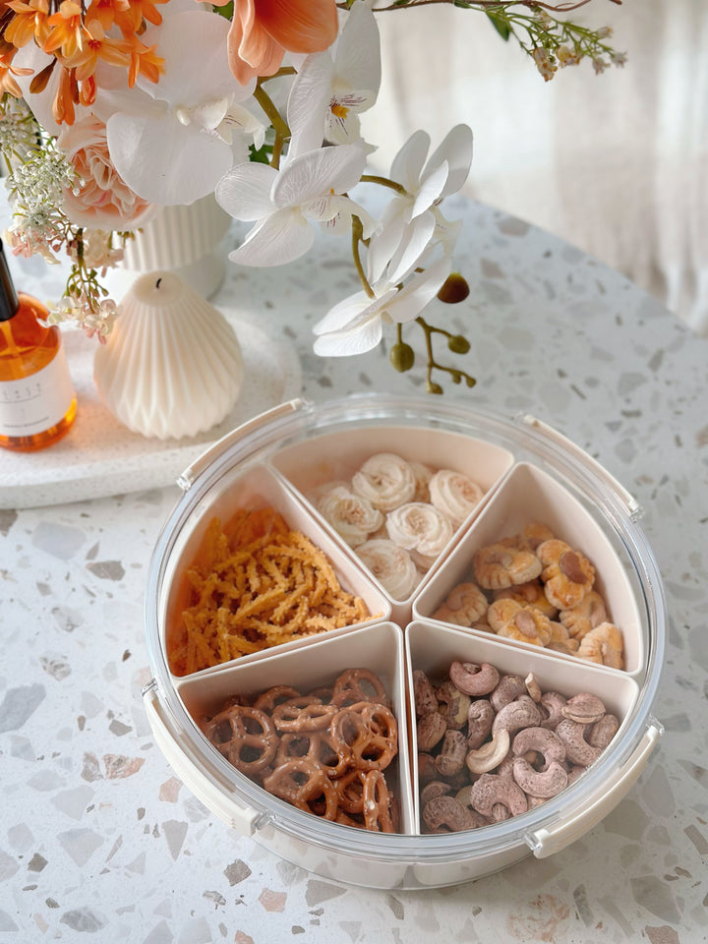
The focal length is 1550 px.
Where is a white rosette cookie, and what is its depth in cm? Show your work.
Position in the image: (390, 566)
Edge pixels: (366, 542), (413, 590)
Apparent size = √((413 - 366)² + (590 - 542)²) = 67 px
True size ≈ 3.4 cm
Depth = focal length · true size / apparent size = 1550 · 3.4 / 67 = 78.7 cm
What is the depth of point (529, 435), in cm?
80.7
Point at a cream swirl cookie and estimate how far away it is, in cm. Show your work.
Position in the image: (419, 528)
Edge pixels: (386, 517), (449, 539)
Apparent size = √((449 - 386)² + (539 - 517)²) = 67 px
True size ≈ 3.4 cm
Depth = focal length · true size / apparent size = 1550 · 3.4 / 67 = 78.7 cm
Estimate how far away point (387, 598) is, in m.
0.751
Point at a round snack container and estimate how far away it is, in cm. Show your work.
Position in the image: (407, 622)
Edge pixels: (147, 622), (663, 626)
Apparent size = √((663 - 147)² + (626 - 622)²) = 516 px
True size ≈ 25.0 cm
Depth = focal length · true size / apparent size = 1550 · 25.0 / 516 = 75.1 cm
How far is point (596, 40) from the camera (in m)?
0.743
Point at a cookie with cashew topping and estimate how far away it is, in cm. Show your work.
Position in the image: (564, 573)
Edge pixels: (551, 540), (576, 605)
Apparent size = √((576 - 551)² + (605 - 540)²) = 70 px
True size ≈ 3.5 cm
Depth = focal length · true size / apparent size = 1550 · 3.5 / 70 = 77.5 cm
